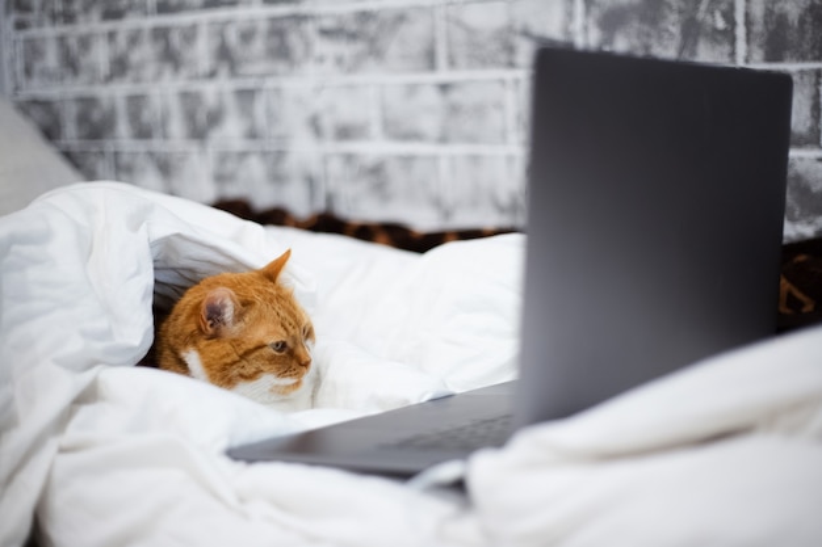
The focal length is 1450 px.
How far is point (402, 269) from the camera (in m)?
1.414
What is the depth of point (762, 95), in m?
1.071
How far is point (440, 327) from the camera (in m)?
1.295
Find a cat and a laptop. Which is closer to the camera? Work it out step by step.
Cat: pixel (243, 337), depth ≈ 121.0 cm
Laptop: pixel (611, 252), depth ≈ 90.4 cm
Compare the depths: 90.4 < 121.0
Closer: laptop
